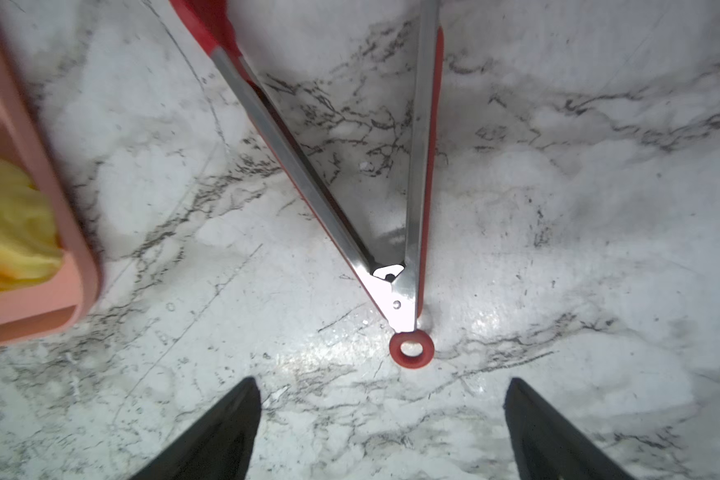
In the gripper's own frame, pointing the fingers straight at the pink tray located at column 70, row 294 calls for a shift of 195 millimetres left and 20 millimetres down.
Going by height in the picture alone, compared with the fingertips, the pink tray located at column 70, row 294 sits higher.
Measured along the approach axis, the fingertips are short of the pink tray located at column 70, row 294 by 80 millimetres.
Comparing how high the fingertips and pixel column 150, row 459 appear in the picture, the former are higher.
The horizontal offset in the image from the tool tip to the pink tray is 195 millimetres left.
